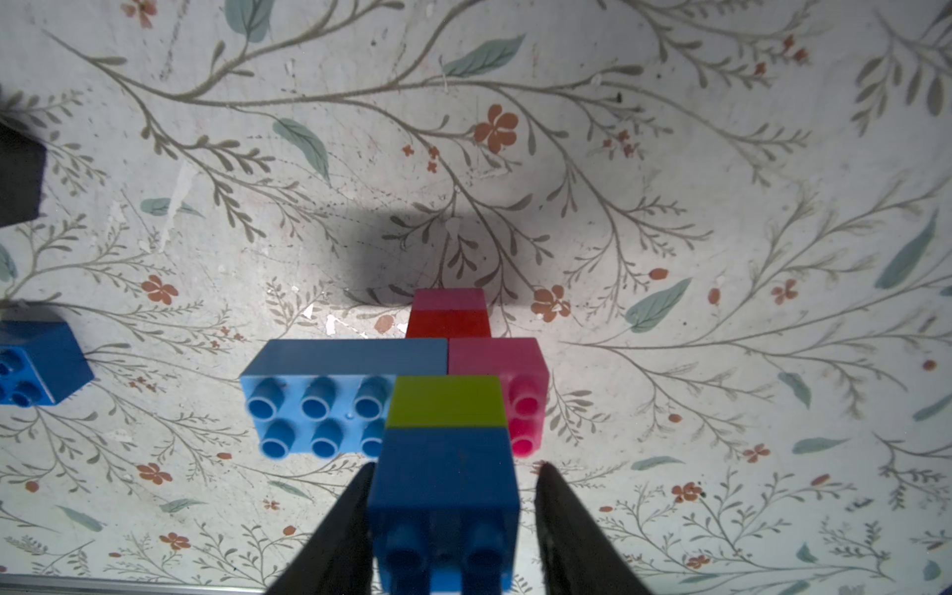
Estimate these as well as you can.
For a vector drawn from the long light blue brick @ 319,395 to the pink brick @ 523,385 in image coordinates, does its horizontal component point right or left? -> right
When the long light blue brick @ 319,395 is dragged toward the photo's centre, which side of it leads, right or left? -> right
